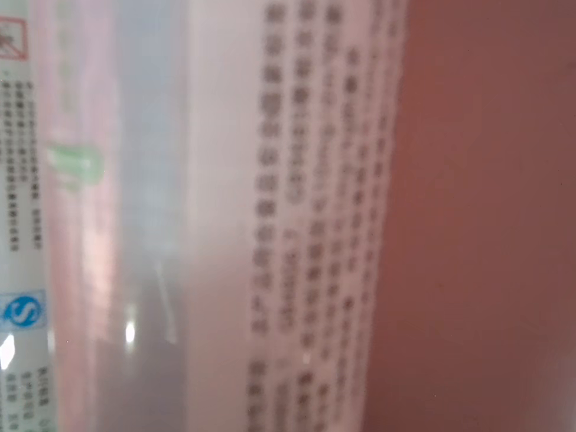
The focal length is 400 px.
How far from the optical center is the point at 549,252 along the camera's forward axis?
0.275 feet

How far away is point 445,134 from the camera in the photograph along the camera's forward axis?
3.33 inches

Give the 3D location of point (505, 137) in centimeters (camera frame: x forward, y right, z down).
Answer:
(8.2, 3.8, -1.4)

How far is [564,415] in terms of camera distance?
89mm

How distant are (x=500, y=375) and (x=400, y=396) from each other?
2.1 cm

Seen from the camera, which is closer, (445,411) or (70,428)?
(70,428)

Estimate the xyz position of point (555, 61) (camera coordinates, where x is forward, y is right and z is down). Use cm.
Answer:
(7.7, 4.4, -2.5)

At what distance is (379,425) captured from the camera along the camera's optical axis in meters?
0.103

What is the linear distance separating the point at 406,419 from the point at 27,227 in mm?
93

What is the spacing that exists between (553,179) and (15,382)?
0.117m

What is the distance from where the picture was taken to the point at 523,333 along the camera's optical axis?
3.48 inches

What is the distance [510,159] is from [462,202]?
1.0 centimetres

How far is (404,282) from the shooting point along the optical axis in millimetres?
93

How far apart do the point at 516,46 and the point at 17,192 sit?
97 millimetres

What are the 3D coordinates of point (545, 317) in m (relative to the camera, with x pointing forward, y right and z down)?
(0.086, 0.046, 0.017)

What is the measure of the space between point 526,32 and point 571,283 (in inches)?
1.67

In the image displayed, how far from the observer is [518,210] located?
0.084m

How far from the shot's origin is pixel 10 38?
2.54 inches

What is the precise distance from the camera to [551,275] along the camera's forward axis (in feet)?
0.277
